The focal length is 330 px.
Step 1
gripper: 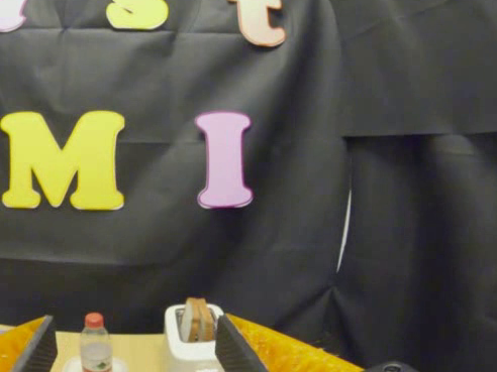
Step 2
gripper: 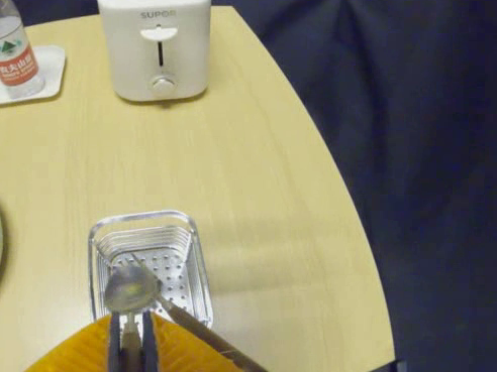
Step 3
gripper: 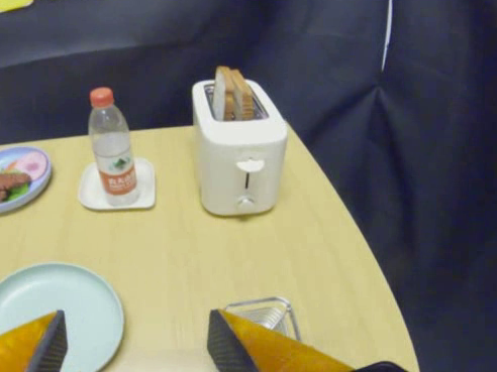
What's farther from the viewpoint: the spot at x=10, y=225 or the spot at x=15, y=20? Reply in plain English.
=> The spot at x=15, y=20 is deeper.
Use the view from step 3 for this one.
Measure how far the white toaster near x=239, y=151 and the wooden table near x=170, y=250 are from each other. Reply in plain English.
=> Roughly 197 mm in a straight line.
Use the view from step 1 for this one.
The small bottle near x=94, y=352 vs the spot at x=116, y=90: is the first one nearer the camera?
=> yes
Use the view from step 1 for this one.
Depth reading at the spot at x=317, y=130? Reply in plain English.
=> The camera is 997 mm from the spot at x=317, y=130.
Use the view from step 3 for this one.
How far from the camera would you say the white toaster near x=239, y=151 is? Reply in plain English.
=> It's about 435 mm away.
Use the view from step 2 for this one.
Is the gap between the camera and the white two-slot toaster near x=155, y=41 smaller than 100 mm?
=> no
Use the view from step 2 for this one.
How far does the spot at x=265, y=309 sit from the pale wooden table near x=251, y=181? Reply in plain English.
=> I get 156 mm.
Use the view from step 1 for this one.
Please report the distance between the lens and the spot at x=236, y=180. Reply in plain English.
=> Looks like 942 mm.
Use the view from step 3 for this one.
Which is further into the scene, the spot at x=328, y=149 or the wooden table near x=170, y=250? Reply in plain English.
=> I think the spot at x=328, y=149.
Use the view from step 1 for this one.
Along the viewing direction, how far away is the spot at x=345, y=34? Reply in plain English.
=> Around 979 mm.
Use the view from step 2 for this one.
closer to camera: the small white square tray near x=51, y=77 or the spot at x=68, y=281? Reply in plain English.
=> It's the spot at x=68, y=281.
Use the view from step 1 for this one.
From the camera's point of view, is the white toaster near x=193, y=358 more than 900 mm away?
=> no
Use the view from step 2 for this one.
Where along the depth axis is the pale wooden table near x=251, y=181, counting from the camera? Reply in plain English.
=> 362 mm from the camera.
